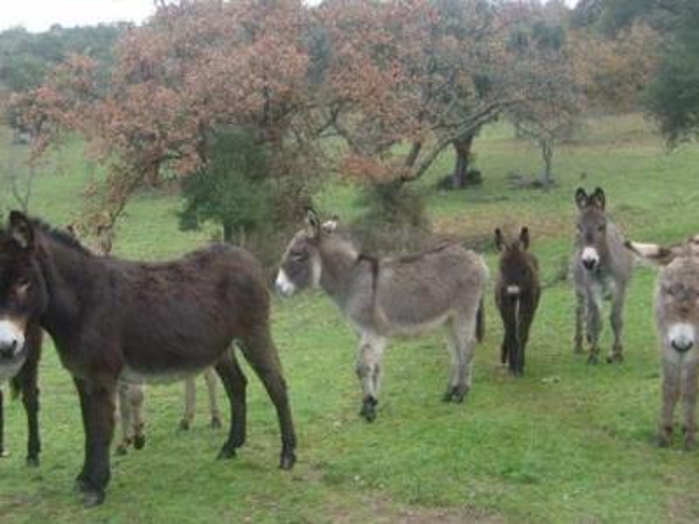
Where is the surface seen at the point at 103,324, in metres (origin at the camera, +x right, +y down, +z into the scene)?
(-1.83, 0.46, 7.07)

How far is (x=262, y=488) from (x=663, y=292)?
146 inches

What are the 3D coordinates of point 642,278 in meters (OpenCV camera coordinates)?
(5.36, 0.30, 17.61)

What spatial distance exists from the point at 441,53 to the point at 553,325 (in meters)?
12.8

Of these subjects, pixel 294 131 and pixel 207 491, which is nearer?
pixel 207 491

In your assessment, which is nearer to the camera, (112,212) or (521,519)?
(521,519)

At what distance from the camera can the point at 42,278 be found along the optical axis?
6.74m

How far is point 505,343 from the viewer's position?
1155 centimetres

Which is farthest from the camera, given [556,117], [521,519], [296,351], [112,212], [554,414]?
[556,117]

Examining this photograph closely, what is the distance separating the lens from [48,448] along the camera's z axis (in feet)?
29.9

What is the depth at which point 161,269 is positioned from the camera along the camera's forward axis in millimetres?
7769

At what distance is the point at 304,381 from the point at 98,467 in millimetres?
4690

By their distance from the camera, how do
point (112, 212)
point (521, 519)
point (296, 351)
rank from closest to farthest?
point (521, 519)
point (296, 351)
point (112, 212)

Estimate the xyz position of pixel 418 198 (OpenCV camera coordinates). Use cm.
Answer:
(182, -168, 2517)

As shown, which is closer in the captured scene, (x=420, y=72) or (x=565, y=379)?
(x=565, y=379)

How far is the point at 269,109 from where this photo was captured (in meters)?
22.2

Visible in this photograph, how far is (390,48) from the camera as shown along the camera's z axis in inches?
967

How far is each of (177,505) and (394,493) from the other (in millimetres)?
1673

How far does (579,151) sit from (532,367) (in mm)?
32310

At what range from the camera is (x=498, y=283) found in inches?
451

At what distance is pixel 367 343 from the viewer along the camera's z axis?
9.65 meters

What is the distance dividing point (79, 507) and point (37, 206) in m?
31.5

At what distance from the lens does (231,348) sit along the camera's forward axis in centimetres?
828
